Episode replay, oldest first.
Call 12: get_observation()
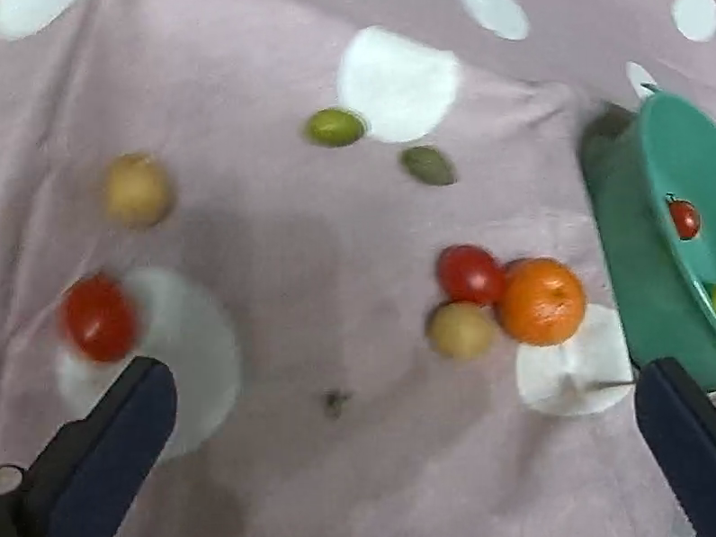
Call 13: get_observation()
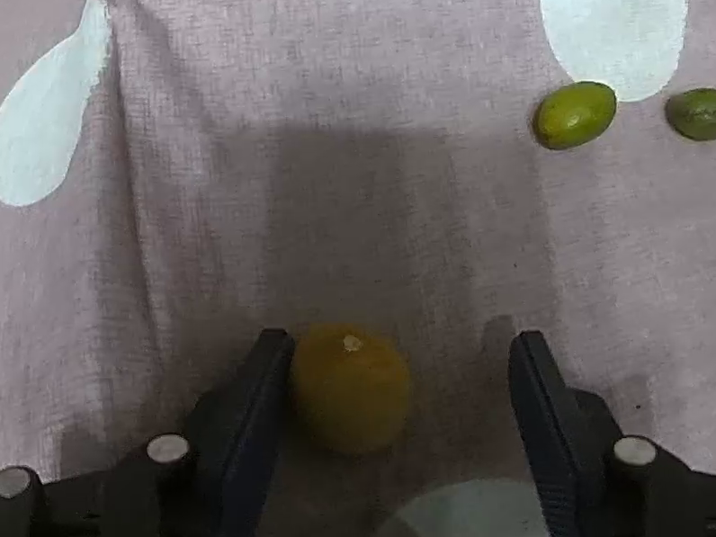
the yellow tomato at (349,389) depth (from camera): 0.102 meters
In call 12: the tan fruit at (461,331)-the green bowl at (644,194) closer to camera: The tan fruit
